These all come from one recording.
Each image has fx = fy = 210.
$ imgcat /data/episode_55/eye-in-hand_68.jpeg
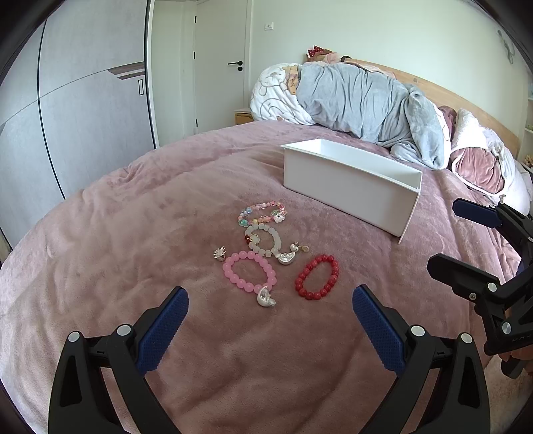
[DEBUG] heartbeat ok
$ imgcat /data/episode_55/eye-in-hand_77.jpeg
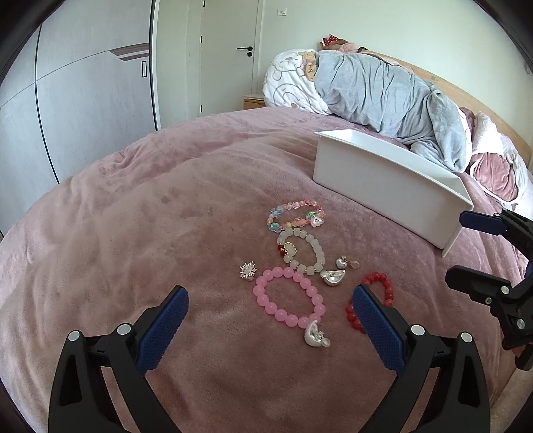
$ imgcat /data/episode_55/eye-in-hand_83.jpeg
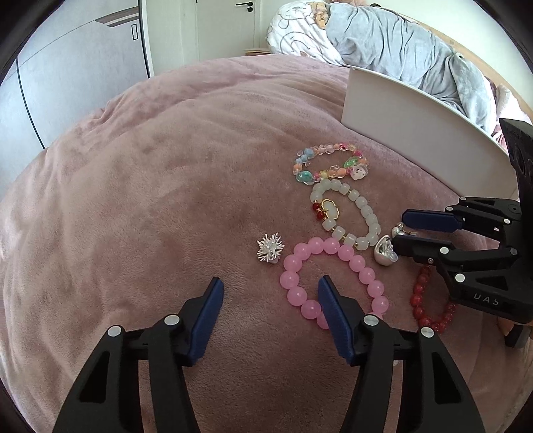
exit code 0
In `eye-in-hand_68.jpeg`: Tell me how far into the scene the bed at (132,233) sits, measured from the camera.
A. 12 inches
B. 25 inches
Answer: A
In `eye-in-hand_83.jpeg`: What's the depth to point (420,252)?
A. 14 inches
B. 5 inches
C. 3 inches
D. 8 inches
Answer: B
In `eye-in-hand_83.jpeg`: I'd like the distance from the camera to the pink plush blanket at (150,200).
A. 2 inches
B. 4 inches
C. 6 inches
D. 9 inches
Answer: C
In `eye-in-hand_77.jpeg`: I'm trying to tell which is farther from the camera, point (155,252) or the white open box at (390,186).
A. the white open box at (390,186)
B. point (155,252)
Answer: A
